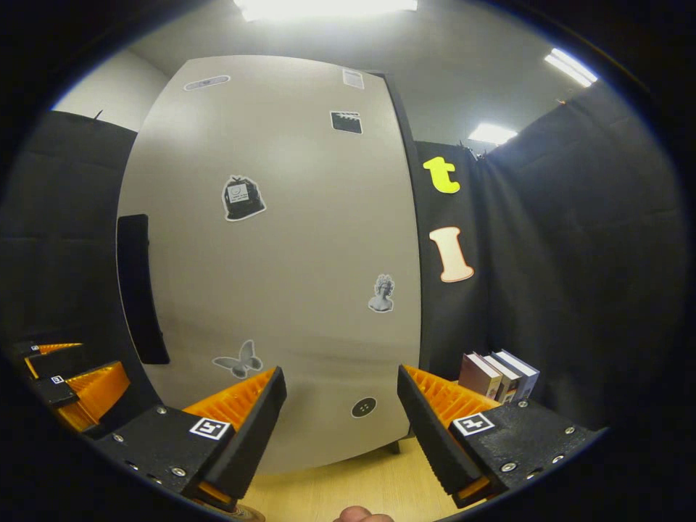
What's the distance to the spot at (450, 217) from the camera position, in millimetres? 1035 mm
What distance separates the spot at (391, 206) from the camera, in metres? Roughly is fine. 0.27 m
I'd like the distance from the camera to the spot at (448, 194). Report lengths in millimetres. 1081 mm
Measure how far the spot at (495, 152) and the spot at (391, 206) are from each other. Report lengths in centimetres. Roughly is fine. 123 cm
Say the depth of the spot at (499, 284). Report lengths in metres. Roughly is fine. 0.89 m
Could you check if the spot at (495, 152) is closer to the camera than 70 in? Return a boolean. true
